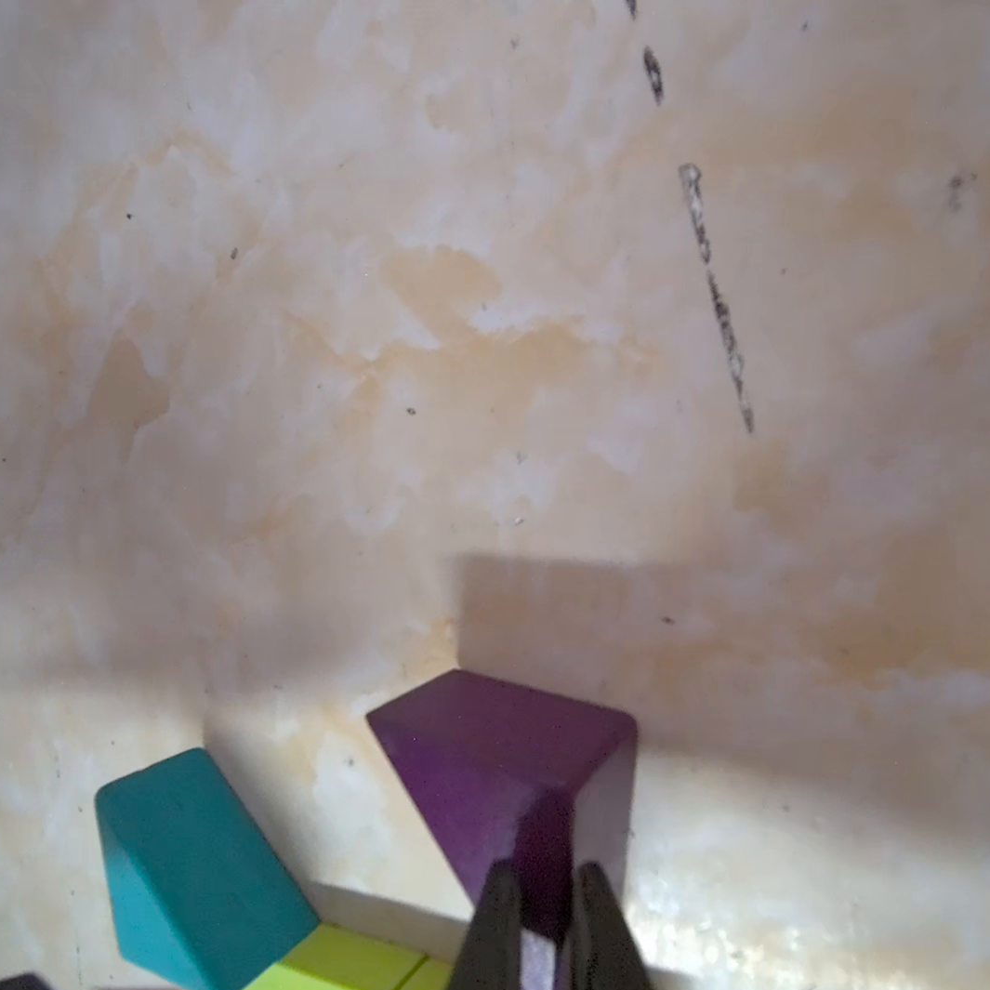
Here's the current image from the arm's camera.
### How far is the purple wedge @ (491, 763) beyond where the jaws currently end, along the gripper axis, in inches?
~0.4 in.

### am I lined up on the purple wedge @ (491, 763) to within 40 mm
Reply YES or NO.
YES.

